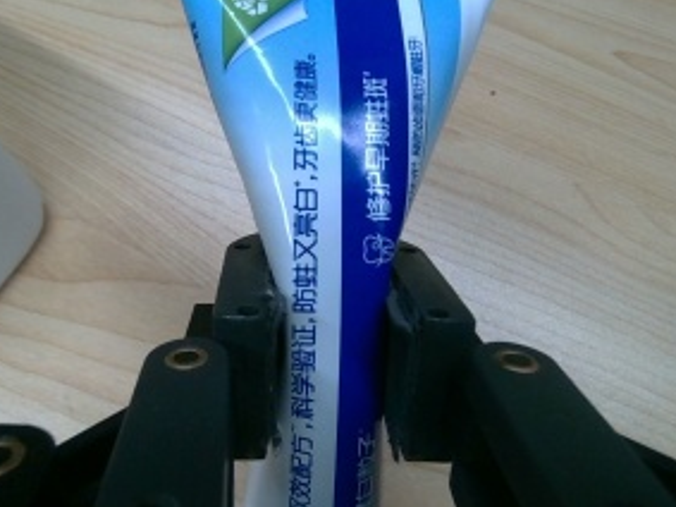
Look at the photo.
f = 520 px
what depth is the blue-and-white toothpaste tube at (340, 130) at
Reply in plain English.
The blue-and-white toothpaste tube at (340, 130) sits about 7.8 centimetres away.
Does the camera see the spot at pixel (615, 453) from a shorter distance than the spot at pixel (218, 264)? Yes or no?
yes
How much distance separates the camera from the spot at pixel (643, 144)? Reply in plain English.
I'd say 20.1 centimetres.
Depth reading at the spot at pixel (488, 276)? Reply in plain English.
That's 17.9 centimetres.
For this image, determine the depth of the spot at pixel (180, 101). Reply in plain English.
Somewhere near 19.6 centimetres.
